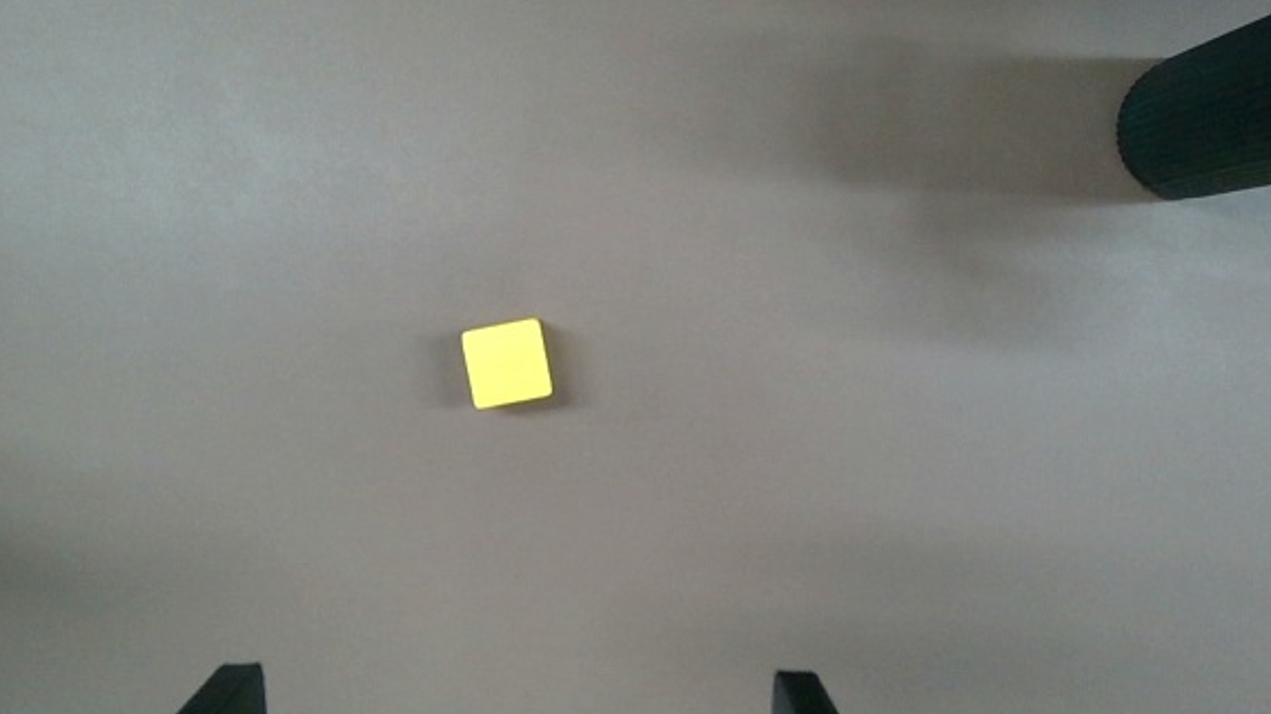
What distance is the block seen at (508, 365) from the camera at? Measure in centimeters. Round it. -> Close to 55 centimeters.
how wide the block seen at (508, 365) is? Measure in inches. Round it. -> Probably around 2 inches.
